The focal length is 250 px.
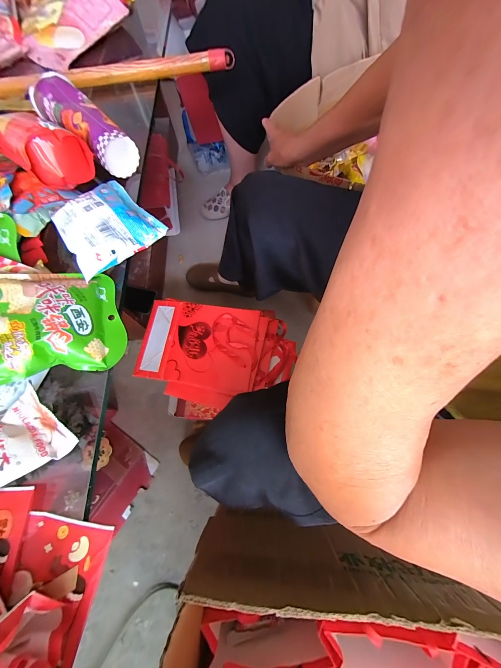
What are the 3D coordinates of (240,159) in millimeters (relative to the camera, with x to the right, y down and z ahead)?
(-31, -561, 793)

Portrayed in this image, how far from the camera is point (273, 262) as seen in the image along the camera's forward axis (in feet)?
1.488

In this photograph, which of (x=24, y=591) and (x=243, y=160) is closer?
(x=24, y=591)

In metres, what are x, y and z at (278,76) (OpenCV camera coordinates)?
(0.071, -0.657, 0.631)

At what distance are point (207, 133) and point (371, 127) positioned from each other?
28.46 inches

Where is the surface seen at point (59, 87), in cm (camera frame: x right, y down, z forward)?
(-28.9, -37.1, 37.3)

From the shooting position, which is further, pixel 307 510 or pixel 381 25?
pixel 381 25

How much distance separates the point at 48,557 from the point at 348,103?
0.628m

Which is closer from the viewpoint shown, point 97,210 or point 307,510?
point 307,510

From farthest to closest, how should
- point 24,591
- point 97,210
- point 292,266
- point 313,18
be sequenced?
point 313,18 → point 292,266 → point 97,210 → point 24,591

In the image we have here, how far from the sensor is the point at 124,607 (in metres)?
0.579

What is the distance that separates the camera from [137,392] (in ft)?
2.407

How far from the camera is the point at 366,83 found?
0.315 metres

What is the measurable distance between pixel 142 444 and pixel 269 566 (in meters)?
0.507

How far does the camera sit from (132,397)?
2.394 feet

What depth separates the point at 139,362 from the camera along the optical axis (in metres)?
0.559

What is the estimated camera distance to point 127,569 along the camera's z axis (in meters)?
0.608

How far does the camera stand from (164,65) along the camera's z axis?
45.3 cm

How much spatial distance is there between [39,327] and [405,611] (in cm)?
47.9

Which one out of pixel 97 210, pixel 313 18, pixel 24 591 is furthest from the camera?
pixel 313 18

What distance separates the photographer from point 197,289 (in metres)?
0.861

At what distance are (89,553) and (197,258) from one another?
0.922 m

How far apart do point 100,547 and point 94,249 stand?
31.6 centimetres
